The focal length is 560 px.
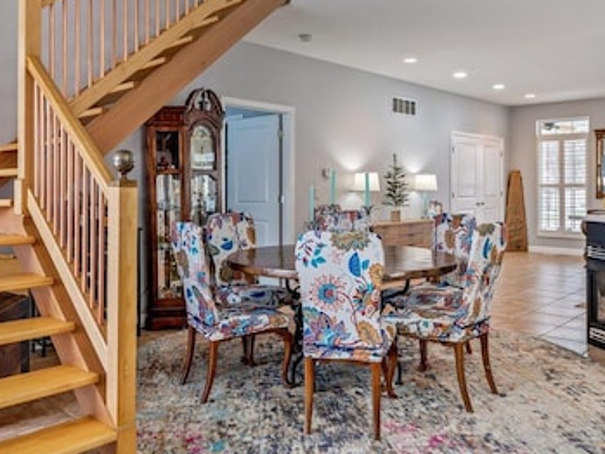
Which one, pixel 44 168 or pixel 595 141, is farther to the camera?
pixel 595 141

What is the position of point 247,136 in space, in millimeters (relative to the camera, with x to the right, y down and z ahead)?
(-667, -1101, 6664)

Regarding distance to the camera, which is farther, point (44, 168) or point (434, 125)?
point (434, 125)

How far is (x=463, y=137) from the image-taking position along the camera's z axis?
9057 millimetres

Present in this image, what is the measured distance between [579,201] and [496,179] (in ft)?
4.62

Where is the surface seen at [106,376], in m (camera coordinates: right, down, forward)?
(-0.84, 0.64, 2.44)

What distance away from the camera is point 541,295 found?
628cm

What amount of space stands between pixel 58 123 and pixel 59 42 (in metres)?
1.85

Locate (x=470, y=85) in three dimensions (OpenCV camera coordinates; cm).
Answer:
(250, -211, 825)

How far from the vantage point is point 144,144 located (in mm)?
4898

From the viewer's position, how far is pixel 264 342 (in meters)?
4.46

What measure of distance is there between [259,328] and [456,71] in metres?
5.33

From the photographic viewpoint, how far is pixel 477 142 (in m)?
9.38

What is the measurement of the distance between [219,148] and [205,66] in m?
1.19

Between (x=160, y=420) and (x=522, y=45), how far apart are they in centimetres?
521

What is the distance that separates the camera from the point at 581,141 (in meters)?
9.53

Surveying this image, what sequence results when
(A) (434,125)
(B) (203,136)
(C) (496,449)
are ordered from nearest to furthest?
(C) (496,449) → (B) (203,136) → (A) (434,125)

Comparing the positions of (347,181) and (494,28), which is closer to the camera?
(494,28)

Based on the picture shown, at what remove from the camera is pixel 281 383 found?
3478 millimetres

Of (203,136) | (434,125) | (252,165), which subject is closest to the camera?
(203,136)

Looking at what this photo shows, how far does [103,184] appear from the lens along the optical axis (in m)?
2.37

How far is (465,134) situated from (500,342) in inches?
211

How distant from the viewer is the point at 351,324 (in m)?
2.73
